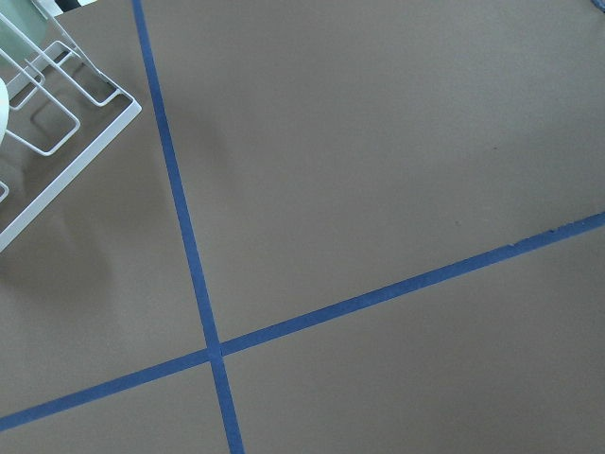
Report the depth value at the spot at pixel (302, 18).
424 mm
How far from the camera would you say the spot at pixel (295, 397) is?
311 mm
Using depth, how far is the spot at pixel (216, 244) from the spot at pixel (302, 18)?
236 mm
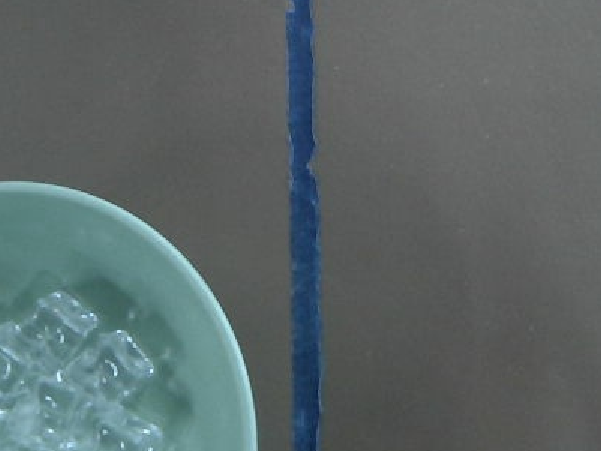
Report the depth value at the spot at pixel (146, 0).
248 mm
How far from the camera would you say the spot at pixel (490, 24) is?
236 mm
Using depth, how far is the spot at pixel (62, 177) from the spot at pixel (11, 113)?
32 mm
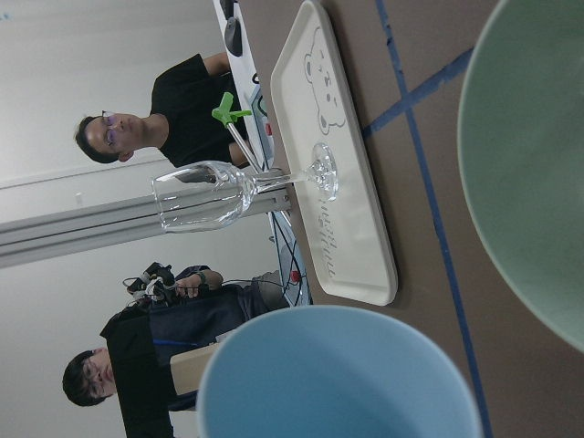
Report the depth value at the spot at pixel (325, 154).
485 mm
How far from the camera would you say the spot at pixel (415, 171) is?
328 mm
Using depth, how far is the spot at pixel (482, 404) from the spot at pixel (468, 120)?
231 mm
